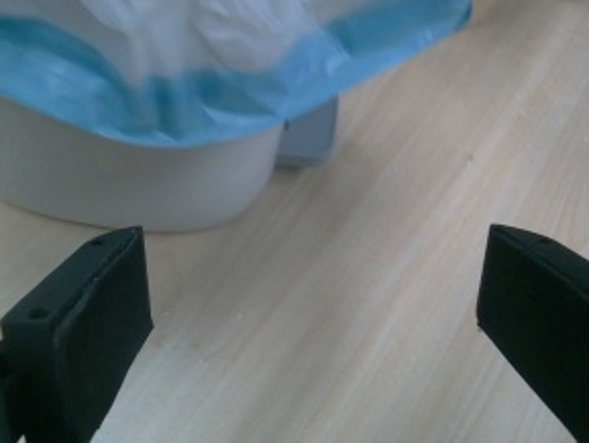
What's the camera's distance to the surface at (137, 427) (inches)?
7.8 inches
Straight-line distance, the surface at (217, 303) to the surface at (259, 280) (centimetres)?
2.6 centimetres
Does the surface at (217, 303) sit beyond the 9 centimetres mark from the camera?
Yes
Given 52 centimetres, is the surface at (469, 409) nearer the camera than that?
Yes
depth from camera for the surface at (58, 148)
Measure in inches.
6.6 inches
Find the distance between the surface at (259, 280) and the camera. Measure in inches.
9.3 inches
